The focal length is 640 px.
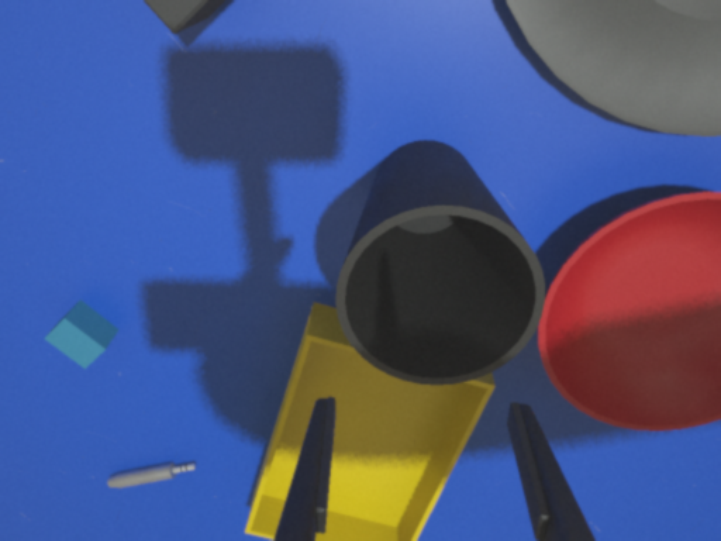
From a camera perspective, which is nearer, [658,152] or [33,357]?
[658,152]

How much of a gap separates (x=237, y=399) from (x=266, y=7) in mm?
207

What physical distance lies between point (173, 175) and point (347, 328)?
0.135m

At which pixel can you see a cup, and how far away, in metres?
(437, 272), 0.274 metres

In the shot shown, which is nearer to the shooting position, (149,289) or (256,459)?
(149,289)

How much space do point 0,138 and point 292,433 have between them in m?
0.211

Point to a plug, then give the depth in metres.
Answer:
(147, 475), 0.379 metres

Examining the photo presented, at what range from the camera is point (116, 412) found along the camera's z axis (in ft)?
1.205

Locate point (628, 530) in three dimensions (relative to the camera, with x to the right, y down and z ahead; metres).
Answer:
(0.166, 0.161, 0.396)

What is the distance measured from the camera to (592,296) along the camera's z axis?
1.033 feet

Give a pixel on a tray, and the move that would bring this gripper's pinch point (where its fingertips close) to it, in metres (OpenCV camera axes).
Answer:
(372, 440), offset (-0.004, 0.071, 0.247)

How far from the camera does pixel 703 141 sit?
28.1 centimetres

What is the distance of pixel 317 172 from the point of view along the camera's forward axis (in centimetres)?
29.5

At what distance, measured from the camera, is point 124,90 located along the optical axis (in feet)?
0.921

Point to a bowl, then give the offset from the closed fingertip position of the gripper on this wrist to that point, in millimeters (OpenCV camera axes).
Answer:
[641, 317], offset (129, -2, 201)

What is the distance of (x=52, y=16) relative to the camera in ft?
0.877

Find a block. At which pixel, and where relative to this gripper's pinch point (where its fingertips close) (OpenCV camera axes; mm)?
(82, 334), offset (-150, 6, 202)

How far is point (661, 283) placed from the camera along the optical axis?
1.018 feet

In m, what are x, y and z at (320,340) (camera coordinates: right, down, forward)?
(-0.019, 0.033, 0.302)

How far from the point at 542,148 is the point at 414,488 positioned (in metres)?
0.214

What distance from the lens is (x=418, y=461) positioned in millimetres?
372

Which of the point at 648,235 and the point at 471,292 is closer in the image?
the point at 471,292
